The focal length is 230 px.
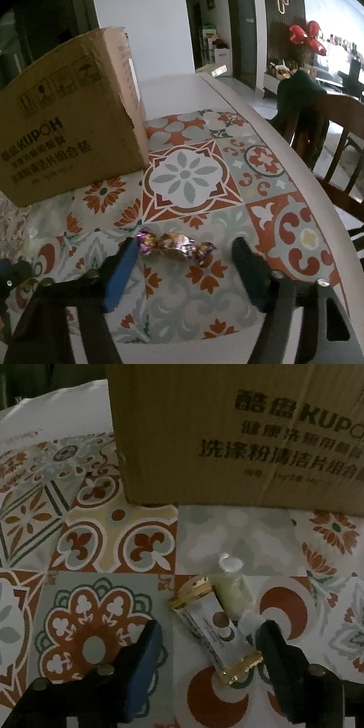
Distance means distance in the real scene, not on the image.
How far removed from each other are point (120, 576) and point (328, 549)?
0.155 meters

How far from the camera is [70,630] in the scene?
0.123 meters

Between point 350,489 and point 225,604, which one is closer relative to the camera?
point 225,604

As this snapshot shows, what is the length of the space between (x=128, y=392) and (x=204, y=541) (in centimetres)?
10.7

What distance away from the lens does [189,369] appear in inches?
3.53

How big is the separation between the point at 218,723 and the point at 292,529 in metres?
0.146

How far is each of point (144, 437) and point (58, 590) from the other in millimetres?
109

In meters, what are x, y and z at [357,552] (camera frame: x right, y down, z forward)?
(0.147, 0.002, 0.157)

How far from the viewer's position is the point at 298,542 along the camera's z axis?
161 millimetres

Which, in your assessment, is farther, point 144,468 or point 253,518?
point 253,518

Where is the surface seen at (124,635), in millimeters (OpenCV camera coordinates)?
(-33, 49, 123)

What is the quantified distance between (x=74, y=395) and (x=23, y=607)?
0.450 m

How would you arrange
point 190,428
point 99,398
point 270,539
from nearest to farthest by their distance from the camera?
point 190,428 → point 270,539 → point 99,398

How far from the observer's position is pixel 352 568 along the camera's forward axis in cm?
14.8

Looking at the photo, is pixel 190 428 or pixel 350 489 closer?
pixel 190 428

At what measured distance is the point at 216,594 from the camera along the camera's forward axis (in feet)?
0.437

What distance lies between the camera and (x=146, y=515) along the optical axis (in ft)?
0.566

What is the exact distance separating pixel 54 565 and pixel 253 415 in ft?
0.517

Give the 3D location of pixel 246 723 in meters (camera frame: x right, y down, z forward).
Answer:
(0.031, 0.092, 0.093)

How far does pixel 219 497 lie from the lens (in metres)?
0.170

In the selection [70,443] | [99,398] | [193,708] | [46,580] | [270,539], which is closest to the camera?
[193,708]

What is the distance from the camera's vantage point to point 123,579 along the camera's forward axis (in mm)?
143

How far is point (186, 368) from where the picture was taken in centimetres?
8.9
